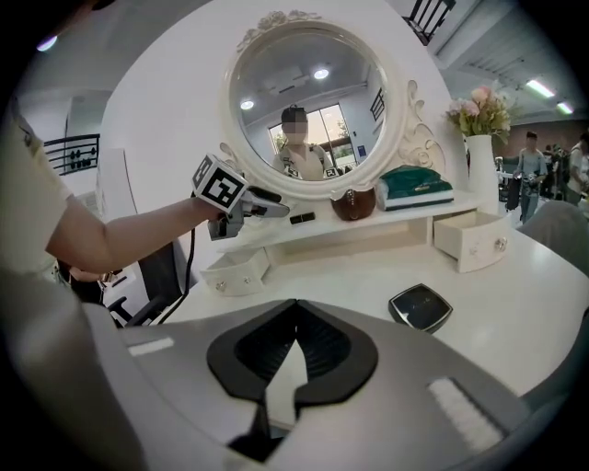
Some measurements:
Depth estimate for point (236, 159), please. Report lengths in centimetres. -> 39.6 cm.
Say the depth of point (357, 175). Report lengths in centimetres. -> 32.7 cm.
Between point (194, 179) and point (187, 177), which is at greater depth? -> Point (187, 177).
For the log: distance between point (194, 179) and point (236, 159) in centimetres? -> 23.8 cm.
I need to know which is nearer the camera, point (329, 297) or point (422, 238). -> Point (329, 297).
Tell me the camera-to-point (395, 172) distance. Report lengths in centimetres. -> 27.0 cm.
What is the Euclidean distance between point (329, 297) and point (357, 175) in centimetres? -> 29.6 cm.
